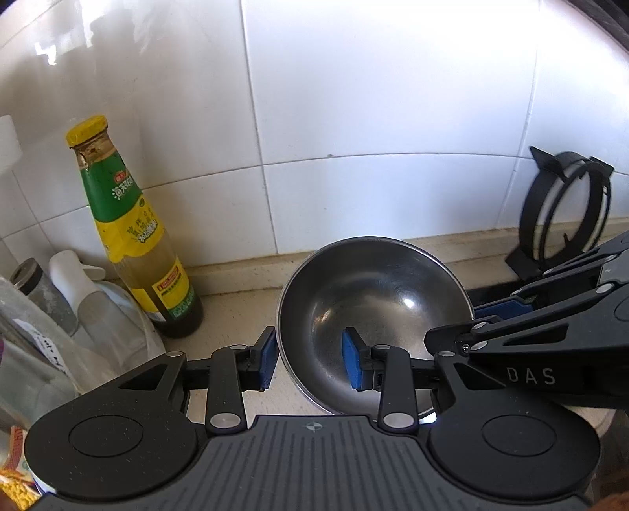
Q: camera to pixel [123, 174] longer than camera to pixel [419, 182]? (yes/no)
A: No
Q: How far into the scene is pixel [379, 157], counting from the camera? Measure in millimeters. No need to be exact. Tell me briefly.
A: The depth is 287 mm.
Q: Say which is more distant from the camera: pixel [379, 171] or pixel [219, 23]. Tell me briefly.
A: Pixel [379, 171], it's more distant.
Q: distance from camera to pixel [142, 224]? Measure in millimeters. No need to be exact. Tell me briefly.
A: 228 mm from the camera.
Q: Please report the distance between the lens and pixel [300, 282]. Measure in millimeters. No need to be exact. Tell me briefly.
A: Pixel [300, 282] sits about 156 mm away.
